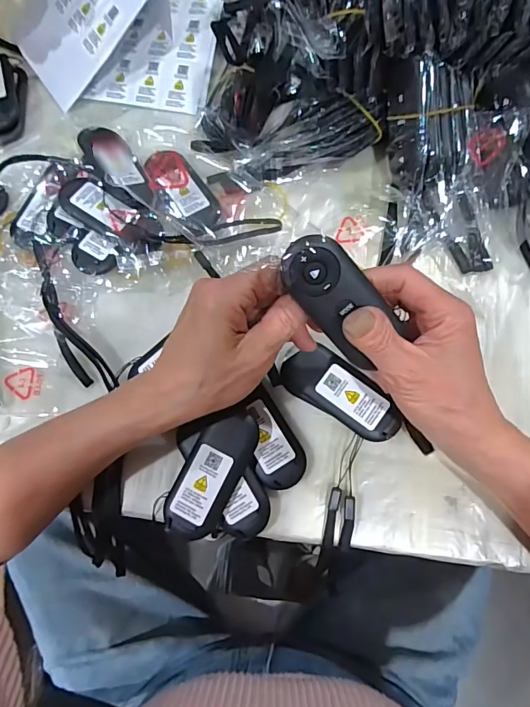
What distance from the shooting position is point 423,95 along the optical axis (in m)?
0.336

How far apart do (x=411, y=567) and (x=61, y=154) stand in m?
0.541

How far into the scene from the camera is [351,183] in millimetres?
390

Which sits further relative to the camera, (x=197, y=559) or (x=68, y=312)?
(x=197, y=559)

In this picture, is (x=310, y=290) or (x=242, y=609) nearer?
(x=310, y=290)

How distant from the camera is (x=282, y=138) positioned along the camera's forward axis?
37.3cm

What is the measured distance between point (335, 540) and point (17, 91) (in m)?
0.485

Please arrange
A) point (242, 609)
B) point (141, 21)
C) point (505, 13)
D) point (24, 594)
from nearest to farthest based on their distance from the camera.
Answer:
point (505, 13) → point (141, 21) → point (24, 594) → point (242, 609)

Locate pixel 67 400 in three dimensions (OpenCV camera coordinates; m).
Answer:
(-0.154, 0.037, 0.336)

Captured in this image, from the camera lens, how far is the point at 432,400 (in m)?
0.242

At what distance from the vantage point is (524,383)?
1.103 ft

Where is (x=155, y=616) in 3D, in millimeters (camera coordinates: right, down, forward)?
(-125, 299, 492)

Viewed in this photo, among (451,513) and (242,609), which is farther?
(242,609)

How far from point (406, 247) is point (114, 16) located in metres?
0.333

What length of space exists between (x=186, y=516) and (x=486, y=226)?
332mm

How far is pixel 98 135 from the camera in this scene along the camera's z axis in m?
0.381

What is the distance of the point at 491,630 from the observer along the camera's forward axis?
2.973 feet

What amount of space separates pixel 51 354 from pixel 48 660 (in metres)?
0.349

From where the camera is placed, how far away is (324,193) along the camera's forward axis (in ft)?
1.266

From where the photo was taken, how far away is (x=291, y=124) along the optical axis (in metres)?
0.368

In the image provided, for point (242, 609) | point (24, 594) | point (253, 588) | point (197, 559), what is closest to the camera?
point (24, 594)

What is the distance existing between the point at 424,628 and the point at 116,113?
0.597 m

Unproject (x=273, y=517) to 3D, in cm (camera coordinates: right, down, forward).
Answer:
(0.6, 11.8, 31.0)
